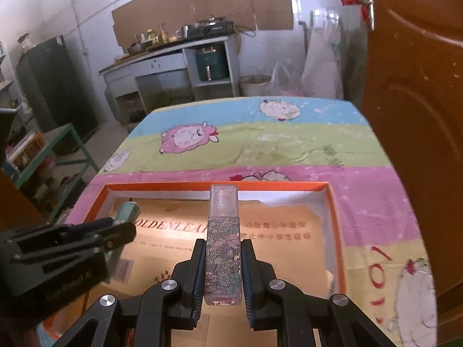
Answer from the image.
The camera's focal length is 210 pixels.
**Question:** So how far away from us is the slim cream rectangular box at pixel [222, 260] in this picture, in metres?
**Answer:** I'd estimate 0.106 metres.

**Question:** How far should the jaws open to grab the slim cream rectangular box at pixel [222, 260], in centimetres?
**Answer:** It measures about 1.9 centimetres.

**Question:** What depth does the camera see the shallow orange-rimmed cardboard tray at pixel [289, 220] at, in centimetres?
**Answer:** The camera is 21.2 centimetres from the shallow orange-rimmed cardboard tray at pixel [289, 220].

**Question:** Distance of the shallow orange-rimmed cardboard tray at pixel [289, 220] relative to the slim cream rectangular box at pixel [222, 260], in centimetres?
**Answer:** approx 12.7 centimetres

